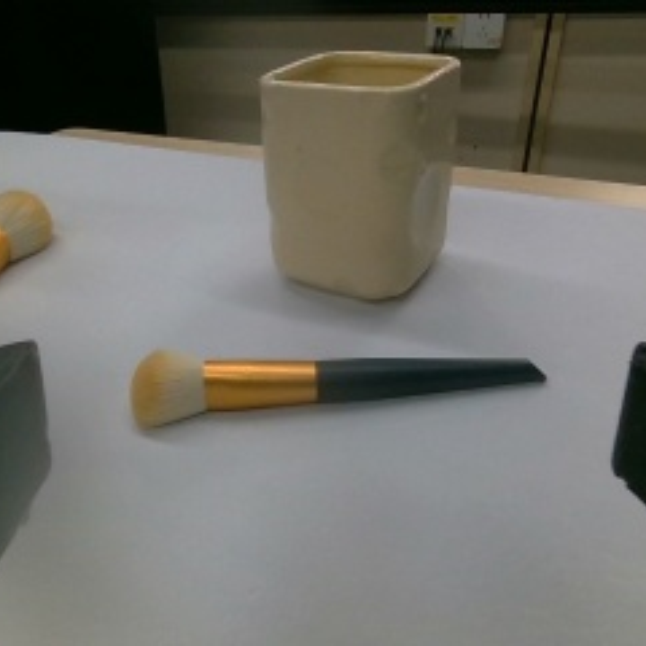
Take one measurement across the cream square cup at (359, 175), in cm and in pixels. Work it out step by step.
Real size ≈ 13.5 cm
Edges: (359, 52), (359, 297)
Apparent size = 297 − 52 = 245 px
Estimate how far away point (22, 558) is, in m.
0.192
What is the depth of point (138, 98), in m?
1.371
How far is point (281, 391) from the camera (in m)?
0.240
